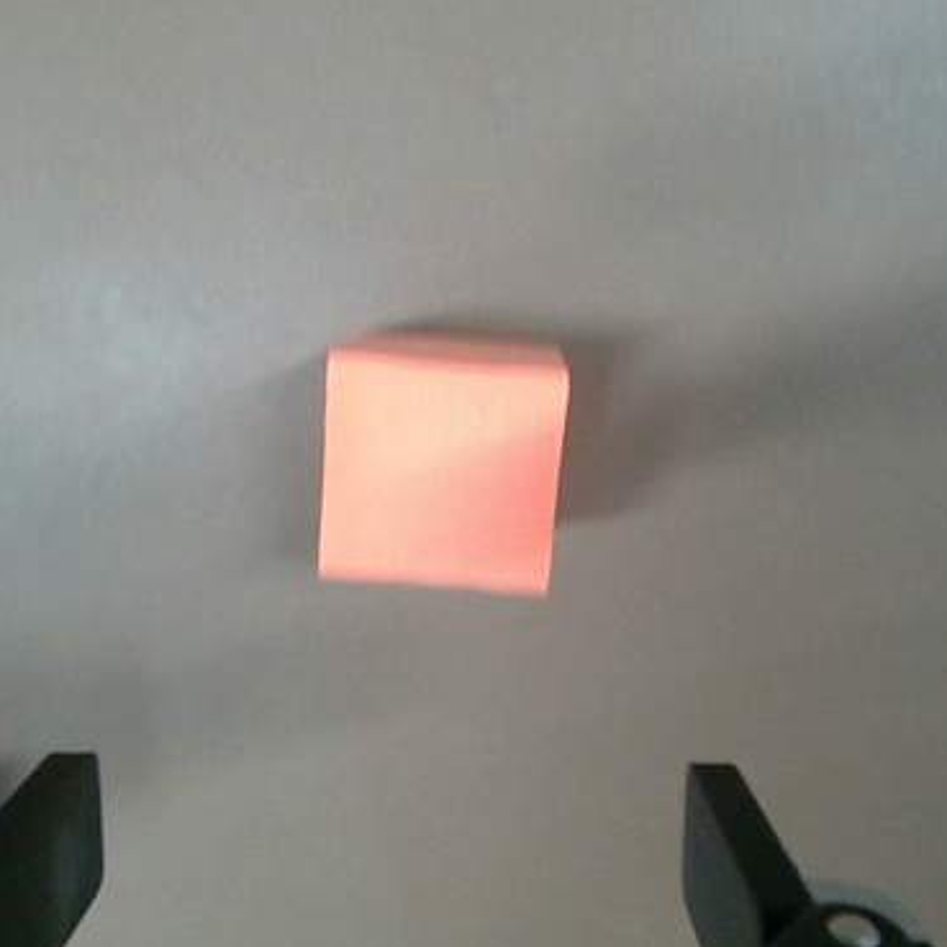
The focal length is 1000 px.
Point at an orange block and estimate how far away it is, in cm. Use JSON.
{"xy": [440, 424], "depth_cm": 25.6}
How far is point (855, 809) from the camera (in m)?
0.332
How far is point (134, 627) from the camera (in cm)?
34.1
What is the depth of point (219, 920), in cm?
36.1
